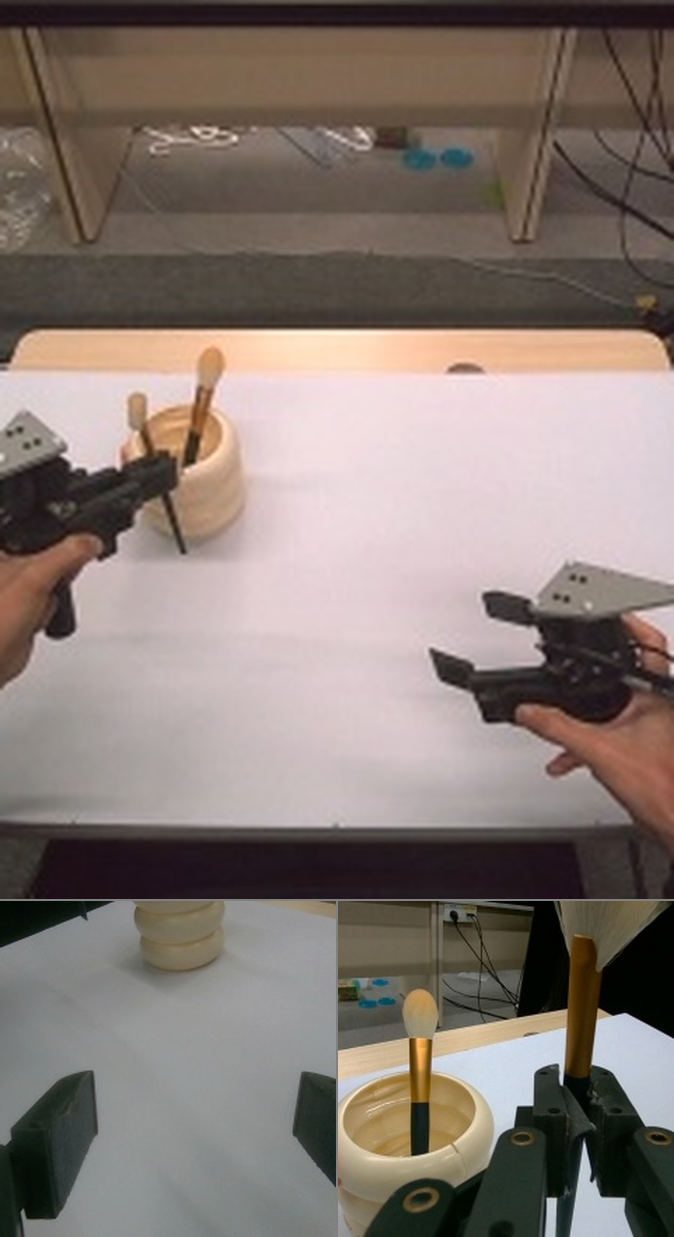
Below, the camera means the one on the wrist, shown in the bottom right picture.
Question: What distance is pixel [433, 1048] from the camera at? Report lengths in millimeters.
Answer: 488 mm

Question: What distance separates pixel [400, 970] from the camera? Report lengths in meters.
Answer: 1.568 m

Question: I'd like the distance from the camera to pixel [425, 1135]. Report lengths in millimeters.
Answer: 223 mm

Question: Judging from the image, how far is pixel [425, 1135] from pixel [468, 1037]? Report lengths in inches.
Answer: 12.6 in

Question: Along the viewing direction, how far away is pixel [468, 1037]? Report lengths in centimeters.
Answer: 52.6 cm

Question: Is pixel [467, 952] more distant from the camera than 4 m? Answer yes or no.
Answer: no

